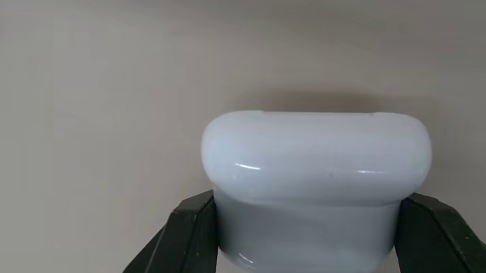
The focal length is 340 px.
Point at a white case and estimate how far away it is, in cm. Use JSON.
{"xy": [314, 161], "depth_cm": 7.4}
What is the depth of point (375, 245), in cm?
8.8
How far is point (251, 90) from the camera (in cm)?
8.6
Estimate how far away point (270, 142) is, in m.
0.075
